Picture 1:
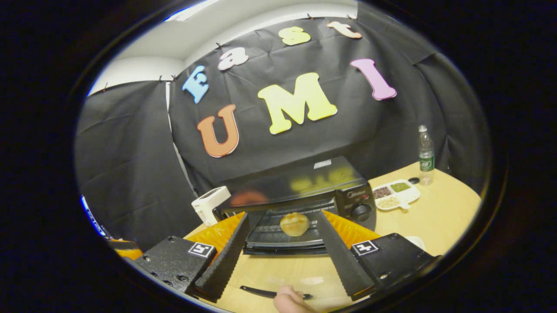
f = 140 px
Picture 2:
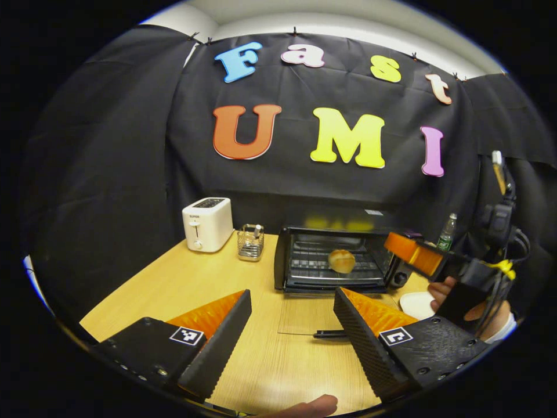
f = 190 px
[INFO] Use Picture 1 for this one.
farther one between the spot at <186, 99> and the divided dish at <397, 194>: the spot at <186, 99>
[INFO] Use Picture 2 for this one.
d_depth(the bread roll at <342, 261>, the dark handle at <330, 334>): 6.0 in
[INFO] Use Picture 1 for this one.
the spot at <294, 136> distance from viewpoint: 27.1 in
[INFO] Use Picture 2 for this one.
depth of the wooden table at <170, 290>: 13.3 in
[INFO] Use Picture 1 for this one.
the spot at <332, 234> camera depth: 3.7 in
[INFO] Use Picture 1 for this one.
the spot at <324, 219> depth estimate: 4.9 in
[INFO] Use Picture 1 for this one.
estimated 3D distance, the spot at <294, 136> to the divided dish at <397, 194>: 21.7 in
